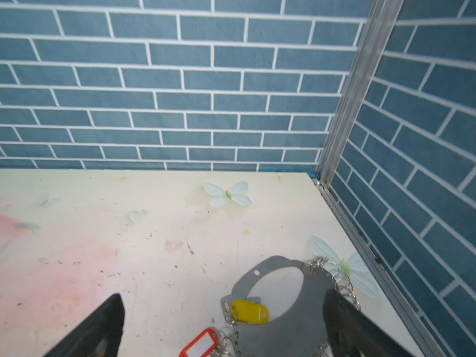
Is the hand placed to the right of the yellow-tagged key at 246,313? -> no
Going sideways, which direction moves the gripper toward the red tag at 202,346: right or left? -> left
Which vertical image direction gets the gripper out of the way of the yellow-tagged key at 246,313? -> up
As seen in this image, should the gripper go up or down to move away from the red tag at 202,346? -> up
